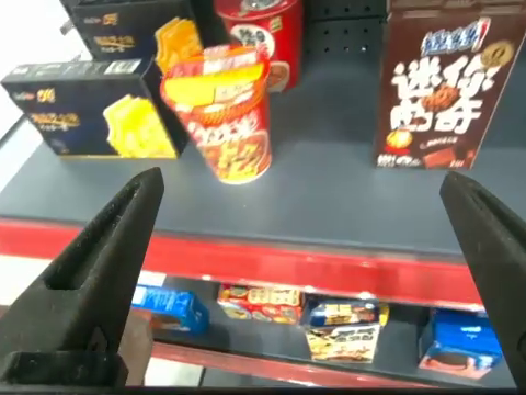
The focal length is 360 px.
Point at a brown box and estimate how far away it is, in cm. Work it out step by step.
Location: (449, 81)
Edges: (382, 78), (504, 87)
Span in the image = √((504 - 382)² + (87 - 78)²) = 122 px
Physical span ≈ 9.0 cm
Depth = focal length · physical span / span in the image = 360 · 9.0 / 122 = 26.6 cm
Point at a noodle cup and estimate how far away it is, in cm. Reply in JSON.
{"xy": [230, 115], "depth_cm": 28.7}
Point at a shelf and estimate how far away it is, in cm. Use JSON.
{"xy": [340, 209], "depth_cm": 32.9}
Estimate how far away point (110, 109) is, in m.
0.36
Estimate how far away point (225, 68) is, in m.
0.31
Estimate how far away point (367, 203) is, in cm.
32.9
